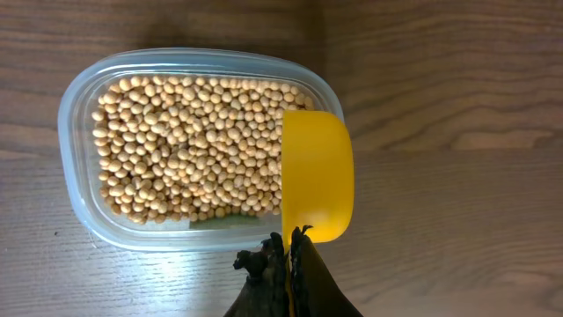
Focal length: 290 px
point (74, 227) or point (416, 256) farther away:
Point (416, 256).
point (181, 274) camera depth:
267mm.
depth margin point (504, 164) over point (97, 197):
138mm.
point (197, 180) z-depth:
190mm.
